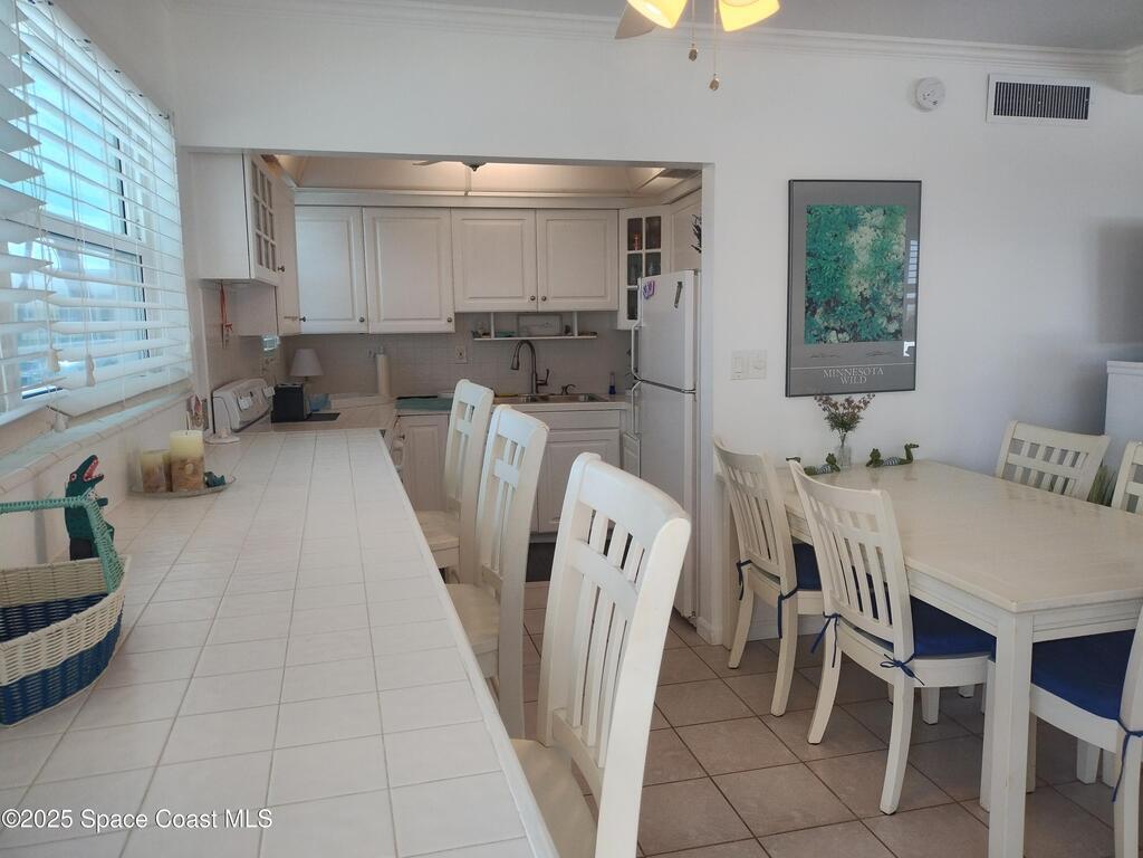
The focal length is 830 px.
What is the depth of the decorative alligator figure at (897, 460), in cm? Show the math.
Edge pixels: (868, 456), (919, 447)
Physical span: about 22.7 cm
Apparent span = sqrt((919 - 868)^2 + (456 - 447)^2) = 52 px
Distance = focal length * physical span / apparent span = 830 * 22.7 / 52 = 362.3 cm
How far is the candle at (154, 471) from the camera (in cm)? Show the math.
Edge pixels: (154, 450), (154, 493)
Physical span: about 10.8 cm
Apparent span = 493 - 450 = 43 px
Distance = focal length * physical span / apparent span = 830 * 10.8 / 43 = 208.5 cm
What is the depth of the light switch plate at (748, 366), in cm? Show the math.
Edge pixels: (730, 365), (766, 365)
Physical span: about 15.4 cm
Apparent span = 766 - 730 = 36 px
Distance = focal length * physical span / apparent span = 830 * 15.4 / 36 = 355.1 cm
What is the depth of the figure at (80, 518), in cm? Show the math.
Edge pixels: (82, 462), (94, 558)
Physical span: about 16.1 cm
Apparent span = sqrt((94 - 82)^2 + (558 - 462)^2) = 97 px
Distance = focal length * physical span / apparent span = 830 * 16.1 / 97 = 137.8 cm
